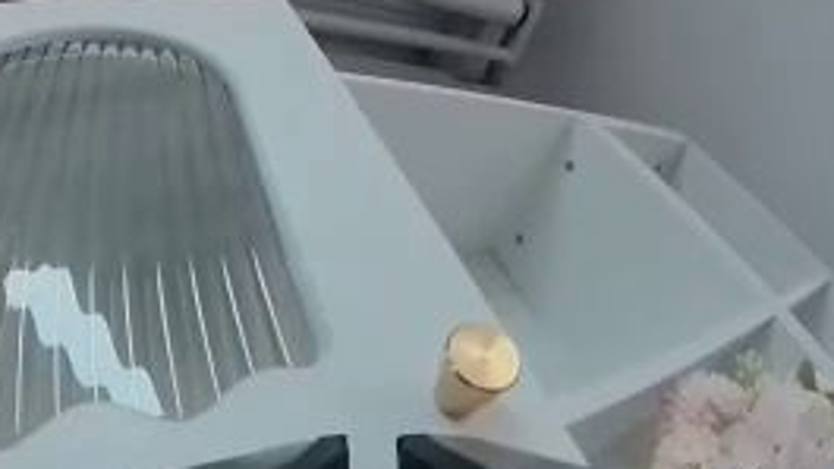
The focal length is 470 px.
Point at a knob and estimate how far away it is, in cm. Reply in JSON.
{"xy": [476, 366], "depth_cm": 11.9}
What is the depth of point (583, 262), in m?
0.557
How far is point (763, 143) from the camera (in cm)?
83.4
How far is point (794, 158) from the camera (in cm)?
77.5
